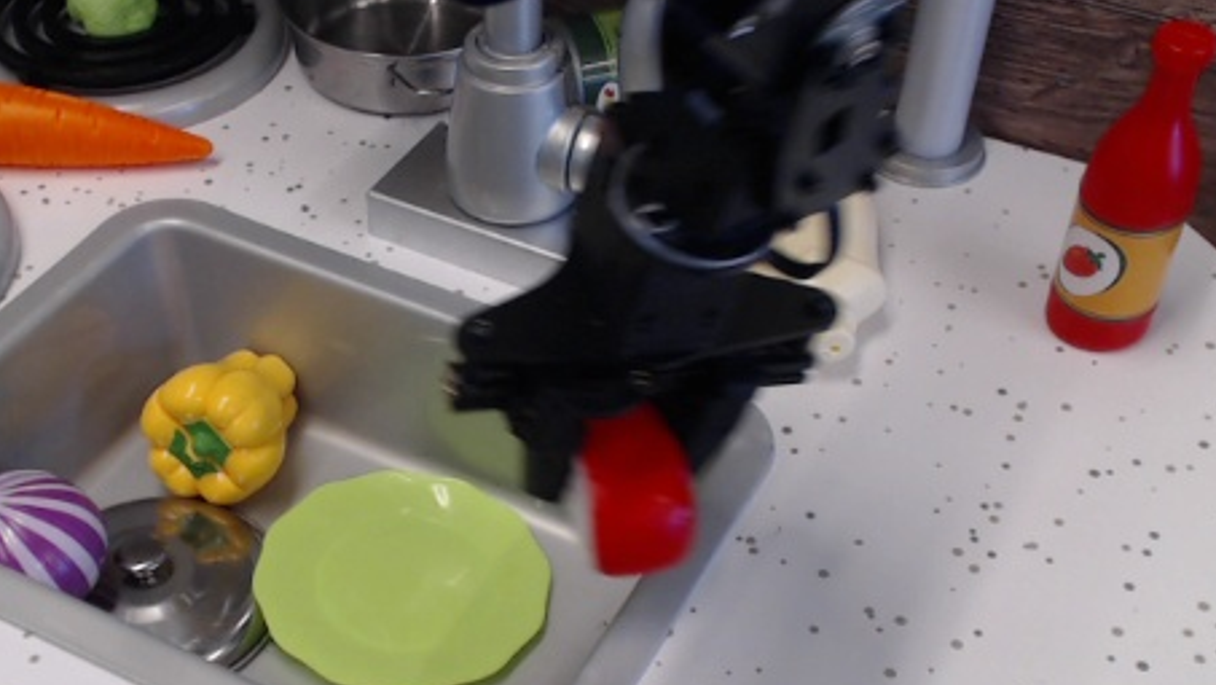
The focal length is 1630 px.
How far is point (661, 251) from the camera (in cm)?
36.5
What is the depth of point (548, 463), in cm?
43.5
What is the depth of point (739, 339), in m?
0.413
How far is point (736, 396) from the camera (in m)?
0.426
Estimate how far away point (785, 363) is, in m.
0.436
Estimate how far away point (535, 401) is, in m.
0.414
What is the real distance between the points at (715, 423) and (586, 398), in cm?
4.0
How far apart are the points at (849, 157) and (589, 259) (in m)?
0.084
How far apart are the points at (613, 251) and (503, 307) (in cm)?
3.1
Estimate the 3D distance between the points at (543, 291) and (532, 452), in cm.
4.4
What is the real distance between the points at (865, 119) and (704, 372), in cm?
10.4
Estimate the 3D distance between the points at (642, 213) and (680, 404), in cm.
9.0
